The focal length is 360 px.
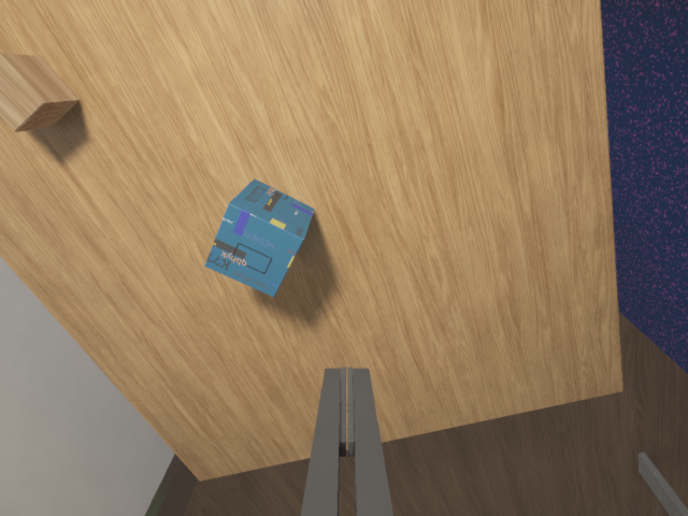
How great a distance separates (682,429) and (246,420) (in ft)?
7.768

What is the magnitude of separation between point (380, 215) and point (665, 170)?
0.394 meters

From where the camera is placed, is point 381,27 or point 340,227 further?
point 340,227

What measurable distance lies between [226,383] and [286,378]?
4.10 inches

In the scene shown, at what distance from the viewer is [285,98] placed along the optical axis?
0.404m

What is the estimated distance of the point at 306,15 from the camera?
0.368 meters

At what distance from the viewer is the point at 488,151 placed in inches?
16.57

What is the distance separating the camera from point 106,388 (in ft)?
2.407

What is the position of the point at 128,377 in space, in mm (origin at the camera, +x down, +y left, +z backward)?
(203, 365, -610)

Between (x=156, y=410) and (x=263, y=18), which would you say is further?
(x=156, y=410)

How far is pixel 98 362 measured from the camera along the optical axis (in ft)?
1.961

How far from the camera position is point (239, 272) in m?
0.394

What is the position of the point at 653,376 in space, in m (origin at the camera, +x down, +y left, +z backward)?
(0.568, -1.479, -1.723)

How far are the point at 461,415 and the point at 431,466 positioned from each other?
5.801 ft

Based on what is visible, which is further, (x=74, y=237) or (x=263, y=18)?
(x=74, y=237)

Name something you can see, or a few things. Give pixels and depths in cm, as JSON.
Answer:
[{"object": "block", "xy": [31, 92], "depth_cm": 36.3}, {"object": "box", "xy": [259, 237], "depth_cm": 37.4}]

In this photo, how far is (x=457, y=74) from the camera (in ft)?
1.269

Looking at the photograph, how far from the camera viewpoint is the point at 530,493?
2.170 metres
